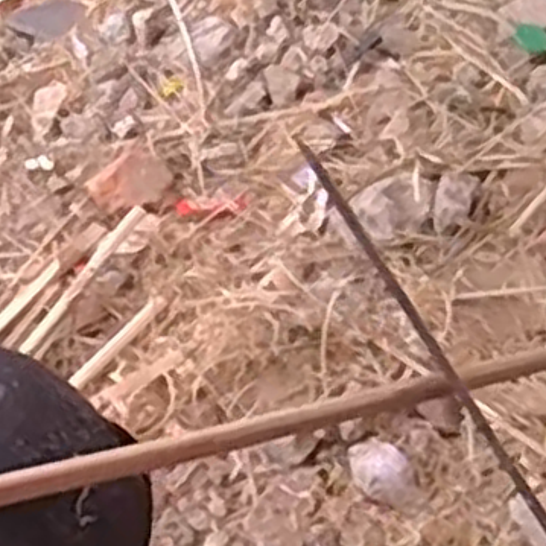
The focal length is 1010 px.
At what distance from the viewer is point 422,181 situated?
3.225ft

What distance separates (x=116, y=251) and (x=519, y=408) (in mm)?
403

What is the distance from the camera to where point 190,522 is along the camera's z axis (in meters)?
0.82

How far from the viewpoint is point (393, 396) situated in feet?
1.44

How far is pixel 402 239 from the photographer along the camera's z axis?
3.105ft

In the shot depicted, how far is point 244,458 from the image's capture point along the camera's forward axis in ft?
2.76

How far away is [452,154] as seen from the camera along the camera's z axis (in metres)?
1.01

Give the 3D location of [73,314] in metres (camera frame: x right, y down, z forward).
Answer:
(-0.178, 0.037, 0.939)

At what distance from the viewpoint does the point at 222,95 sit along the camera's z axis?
3.591 ft

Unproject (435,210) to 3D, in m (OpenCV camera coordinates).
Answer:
(0.156, -0.060, 0.959)

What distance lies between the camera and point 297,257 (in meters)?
0.95

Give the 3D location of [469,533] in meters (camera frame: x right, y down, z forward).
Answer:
(0.155, 0.205, 0.789)

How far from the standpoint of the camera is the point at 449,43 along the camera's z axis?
111.0 centimetres
